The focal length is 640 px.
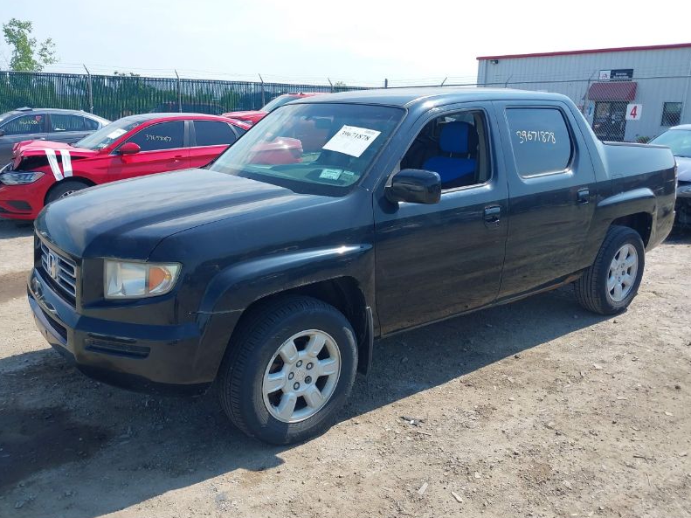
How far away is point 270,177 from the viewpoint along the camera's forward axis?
13.3ft

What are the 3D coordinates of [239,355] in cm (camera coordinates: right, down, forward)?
(-54, 49, 323)

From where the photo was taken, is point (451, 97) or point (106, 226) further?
point (451, 97)

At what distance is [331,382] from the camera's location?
3.62 meters

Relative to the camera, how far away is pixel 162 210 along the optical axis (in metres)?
3.39

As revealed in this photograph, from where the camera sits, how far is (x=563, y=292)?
6.42 metres

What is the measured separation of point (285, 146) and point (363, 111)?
1.94 ft

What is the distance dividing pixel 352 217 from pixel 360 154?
0.50 meters

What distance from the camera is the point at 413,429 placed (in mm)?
3760

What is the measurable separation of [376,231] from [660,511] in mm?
2003

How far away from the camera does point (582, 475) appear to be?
334cm

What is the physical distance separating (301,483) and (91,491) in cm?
103

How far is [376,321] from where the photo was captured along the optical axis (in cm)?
383

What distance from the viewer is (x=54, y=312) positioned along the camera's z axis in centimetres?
338

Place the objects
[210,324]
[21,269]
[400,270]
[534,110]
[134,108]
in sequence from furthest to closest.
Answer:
[134,108]
[21,269]
[534,110]
[400,270]
[210,324]

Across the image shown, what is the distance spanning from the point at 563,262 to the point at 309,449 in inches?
102

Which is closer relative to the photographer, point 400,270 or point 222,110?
point 400,270

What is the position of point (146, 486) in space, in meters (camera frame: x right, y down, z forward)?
(-0.99, 1.13, 3.15)

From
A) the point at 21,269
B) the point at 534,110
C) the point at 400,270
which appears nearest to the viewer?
the point at 400,270

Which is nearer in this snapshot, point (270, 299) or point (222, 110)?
point (270, 299)

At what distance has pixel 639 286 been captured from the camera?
6.04 metres

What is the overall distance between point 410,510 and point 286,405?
850 mm

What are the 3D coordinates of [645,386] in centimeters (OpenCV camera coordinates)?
(205, 87, 439)
